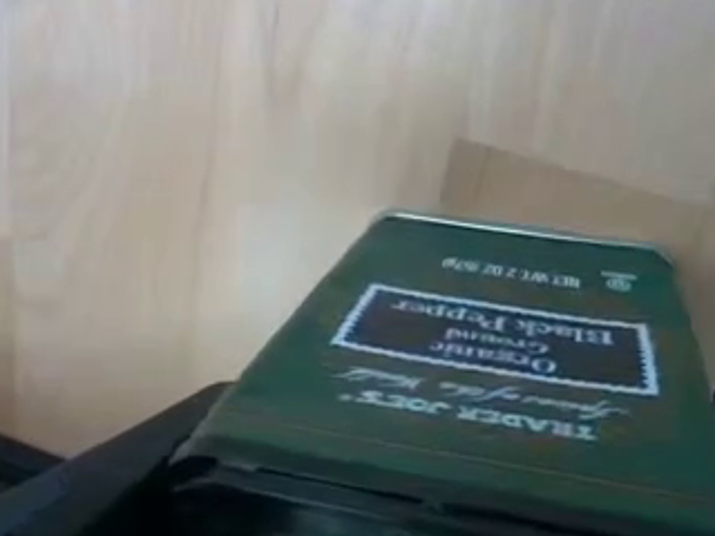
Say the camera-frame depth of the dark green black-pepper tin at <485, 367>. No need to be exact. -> Depth: 9 centimeters.
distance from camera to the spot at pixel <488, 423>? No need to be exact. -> The depth is 8 centimeters.
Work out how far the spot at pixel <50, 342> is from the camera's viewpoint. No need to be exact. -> Looks like 18 centimeters.
